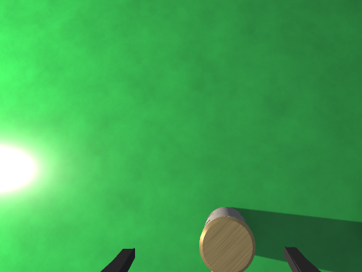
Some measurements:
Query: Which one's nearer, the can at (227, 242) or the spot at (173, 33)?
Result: the can at (227, 242)
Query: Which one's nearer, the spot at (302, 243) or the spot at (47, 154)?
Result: the spot at (302, 243)
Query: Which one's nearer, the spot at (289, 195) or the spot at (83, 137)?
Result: the spot at (289, 195)
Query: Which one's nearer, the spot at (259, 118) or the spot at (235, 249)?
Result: the spot at (235, 249)
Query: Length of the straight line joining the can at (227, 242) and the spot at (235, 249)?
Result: approx. 1.2 cm
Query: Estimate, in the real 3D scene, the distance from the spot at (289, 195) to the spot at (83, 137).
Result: approx. 37.6 cm
